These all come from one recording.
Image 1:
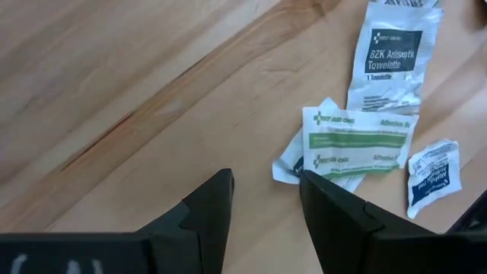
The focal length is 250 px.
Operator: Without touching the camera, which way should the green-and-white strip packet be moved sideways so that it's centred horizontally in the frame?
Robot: Left
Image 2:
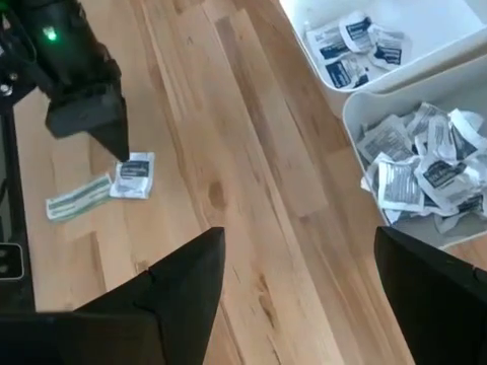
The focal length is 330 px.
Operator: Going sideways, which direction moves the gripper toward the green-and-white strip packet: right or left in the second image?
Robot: Left
